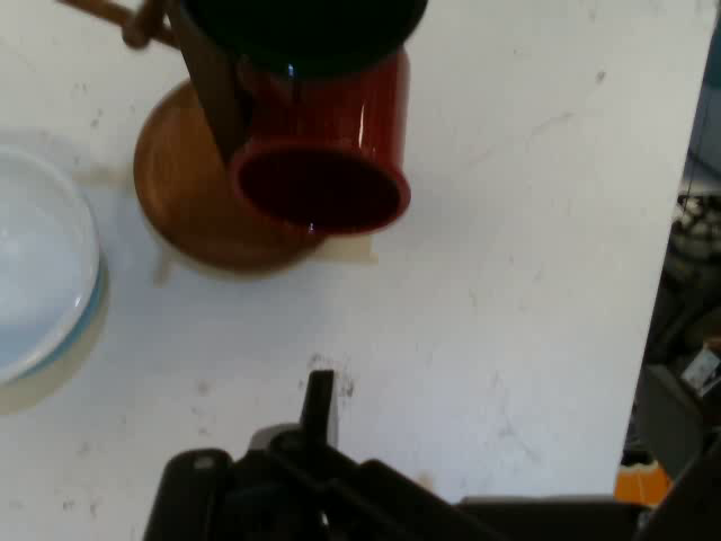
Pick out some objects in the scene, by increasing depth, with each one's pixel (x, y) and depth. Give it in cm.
- red mug: [268, 98]; 33.4 cm
- white and blue bowl: [50, 253]; 44.2 cm

